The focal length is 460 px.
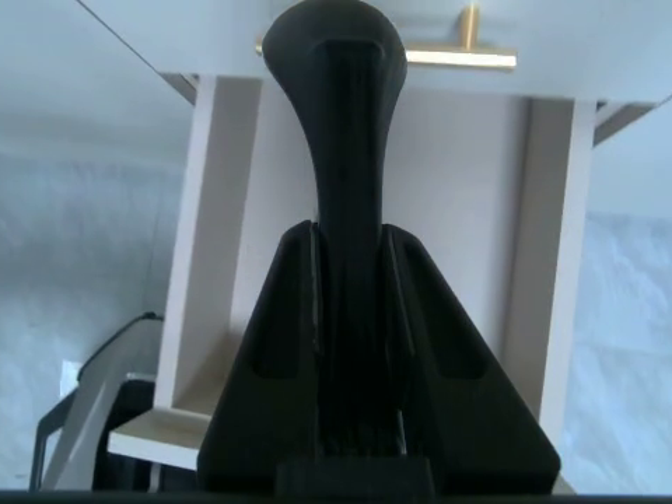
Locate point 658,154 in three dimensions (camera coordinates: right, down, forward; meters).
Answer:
(0.300, -0.091, 0.438)

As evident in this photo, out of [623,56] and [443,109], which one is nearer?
[623,56]

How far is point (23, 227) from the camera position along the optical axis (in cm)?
99.3

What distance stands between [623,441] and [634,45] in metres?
0.772

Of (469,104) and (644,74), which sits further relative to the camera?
(469,104)

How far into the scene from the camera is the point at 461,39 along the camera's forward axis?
258 mm

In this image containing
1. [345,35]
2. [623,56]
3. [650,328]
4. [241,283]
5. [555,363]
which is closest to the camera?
[345,35]

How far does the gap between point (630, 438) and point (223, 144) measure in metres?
0.825

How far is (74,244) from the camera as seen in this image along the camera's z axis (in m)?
0.975

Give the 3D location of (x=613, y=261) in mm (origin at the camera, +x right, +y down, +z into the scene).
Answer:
(484, 16, 819)

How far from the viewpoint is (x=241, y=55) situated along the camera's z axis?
313 mm

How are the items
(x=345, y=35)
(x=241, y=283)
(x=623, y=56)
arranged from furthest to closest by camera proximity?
(x=241, y=283)
(x=623, y=56)
(x=345, y=35)

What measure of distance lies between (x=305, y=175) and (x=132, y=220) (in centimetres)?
57.8

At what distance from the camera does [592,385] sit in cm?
81.4

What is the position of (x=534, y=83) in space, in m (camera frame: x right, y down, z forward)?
(0.135, -0.116, 0.319)

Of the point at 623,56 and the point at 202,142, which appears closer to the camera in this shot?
the point at 623,56

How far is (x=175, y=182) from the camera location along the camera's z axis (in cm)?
94.4

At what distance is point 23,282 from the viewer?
99.1cm

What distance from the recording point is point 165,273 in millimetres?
945

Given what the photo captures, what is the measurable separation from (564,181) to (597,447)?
640 millimetres

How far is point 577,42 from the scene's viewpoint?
26.0cm

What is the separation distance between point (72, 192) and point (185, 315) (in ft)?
2.393

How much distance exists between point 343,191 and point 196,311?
0.367 metres
